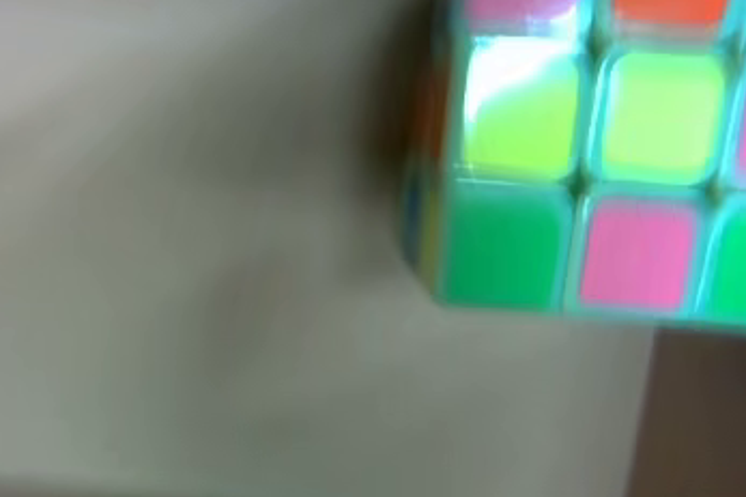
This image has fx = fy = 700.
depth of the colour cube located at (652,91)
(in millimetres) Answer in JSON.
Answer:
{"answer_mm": 94}
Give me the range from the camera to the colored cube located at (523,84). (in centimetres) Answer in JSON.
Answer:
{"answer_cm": 9.5}
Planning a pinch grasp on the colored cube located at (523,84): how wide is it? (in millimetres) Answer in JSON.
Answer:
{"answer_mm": 16}
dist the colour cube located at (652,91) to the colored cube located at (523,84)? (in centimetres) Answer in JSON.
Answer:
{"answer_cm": 1.7}
